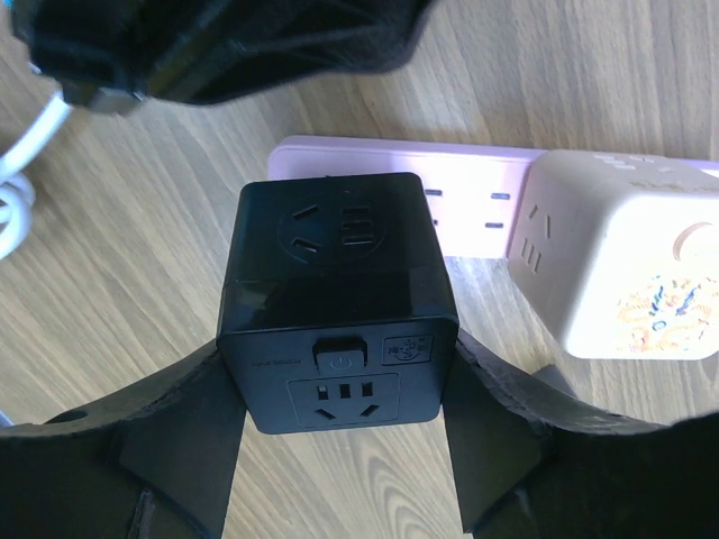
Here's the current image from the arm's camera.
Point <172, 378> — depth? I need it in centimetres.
The camera is 10 cm from point <172, 378>.
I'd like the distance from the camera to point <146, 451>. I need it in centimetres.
I'd estimate 7 cm.
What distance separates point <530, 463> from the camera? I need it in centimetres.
Close to 7 cm.
